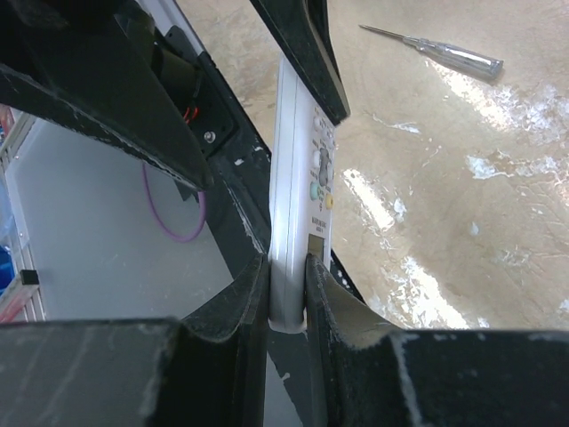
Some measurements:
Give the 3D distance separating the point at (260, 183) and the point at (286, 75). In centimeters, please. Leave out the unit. 24.7
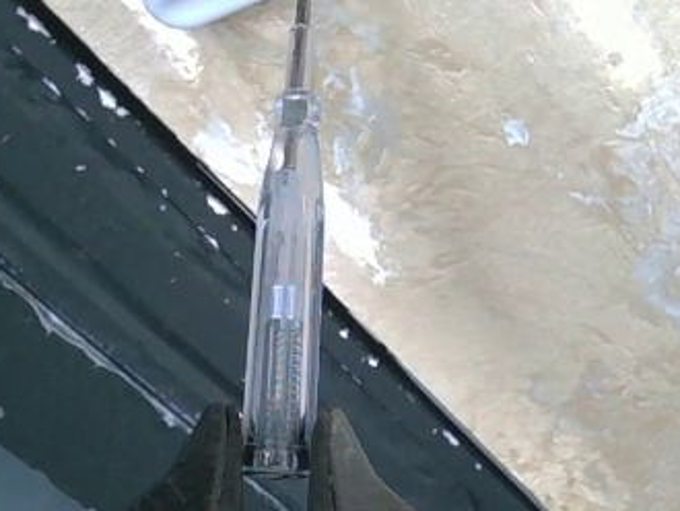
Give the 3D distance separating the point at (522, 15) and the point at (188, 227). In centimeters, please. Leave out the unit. 10.7
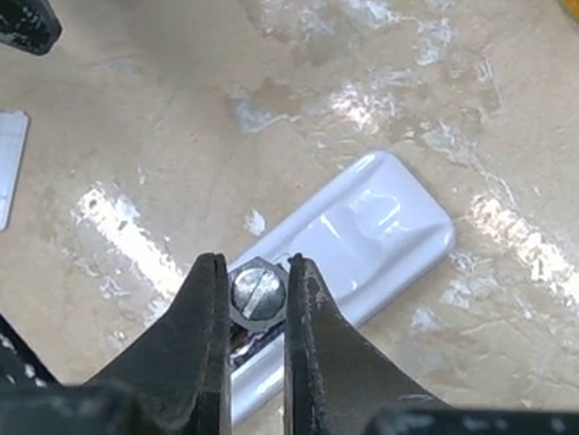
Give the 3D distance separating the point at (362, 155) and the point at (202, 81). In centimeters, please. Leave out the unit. 7.9
